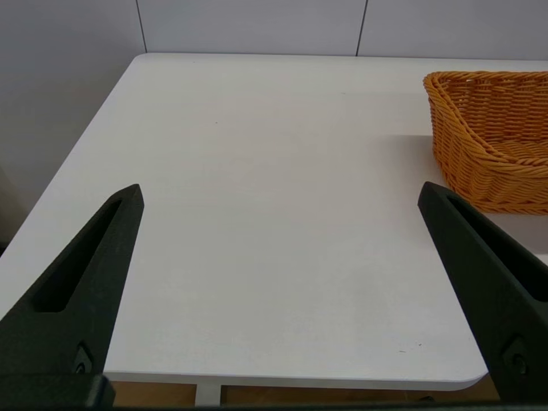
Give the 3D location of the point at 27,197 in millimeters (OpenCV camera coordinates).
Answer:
(-638, -20, 920)

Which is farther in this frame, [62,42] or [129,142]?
[62,42]

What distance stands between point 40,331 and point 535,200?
0.453 metres

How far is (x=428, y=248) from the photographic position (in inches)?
14.67

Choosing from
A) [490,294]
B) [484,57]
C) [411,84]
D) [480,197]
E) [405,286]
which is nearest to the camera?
[490,294]

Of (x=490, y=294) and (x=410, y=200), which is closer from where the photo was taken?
(x=490, y=294)

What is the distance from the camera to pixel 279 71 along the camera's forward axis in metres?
0.642

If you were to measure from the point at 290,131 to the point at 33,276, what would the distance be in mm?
348

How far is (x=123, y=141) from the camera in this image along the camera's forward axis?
470 mm

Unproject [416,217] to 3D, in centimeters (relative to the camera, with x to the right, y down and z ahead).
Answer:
(15.4, 1.3, 40.3)

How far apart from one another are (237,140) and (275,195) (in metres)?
0.115

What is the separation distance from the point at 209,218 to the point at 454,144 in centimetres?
26.8

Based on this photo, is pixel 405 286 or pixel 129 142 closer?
pixel 405 286

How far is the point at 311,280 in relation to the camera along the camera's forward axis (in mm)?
335

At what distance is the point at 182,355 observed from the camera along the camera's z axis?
0.277 metres

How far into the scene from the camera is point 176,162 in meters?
0.447

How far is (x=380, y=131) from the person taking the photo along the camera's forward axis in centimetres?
52.4

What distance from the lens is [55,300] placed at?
0.077 m

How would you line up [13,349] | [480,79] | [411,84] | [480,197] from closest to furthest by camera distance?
[13,349] < [480,197] < [480,79] < [411,84]

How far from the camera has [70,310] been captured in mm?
70

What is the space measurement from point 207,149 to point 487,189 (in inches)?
12.48

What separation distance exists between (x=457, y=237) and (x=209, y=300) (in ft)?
0.814

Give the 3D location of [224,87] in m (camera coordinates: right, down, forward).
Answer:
(-0.080, -0.189, 0.590)
